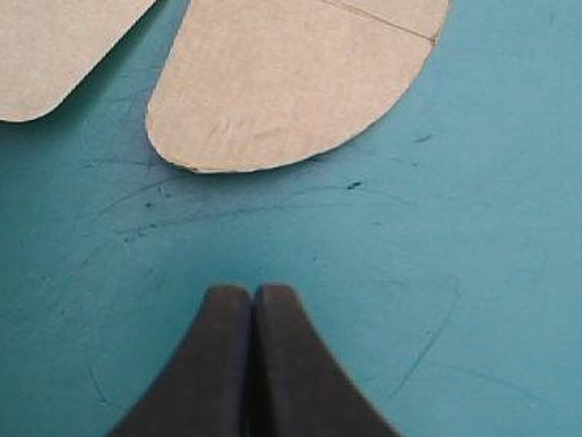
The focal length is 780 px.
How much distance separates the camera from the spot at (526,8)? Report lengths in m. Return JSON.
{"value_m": 0.224}
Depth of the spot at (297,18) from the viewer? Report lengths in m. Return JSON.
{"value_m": 0.215}
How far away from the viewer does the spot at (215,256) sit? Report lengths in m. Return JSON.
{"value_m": 0.218}
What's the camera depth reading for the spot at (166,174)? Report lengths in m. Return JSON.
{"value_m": 0.218}
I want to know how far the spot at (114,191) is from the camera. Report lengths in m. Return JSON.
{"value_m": 0.217}
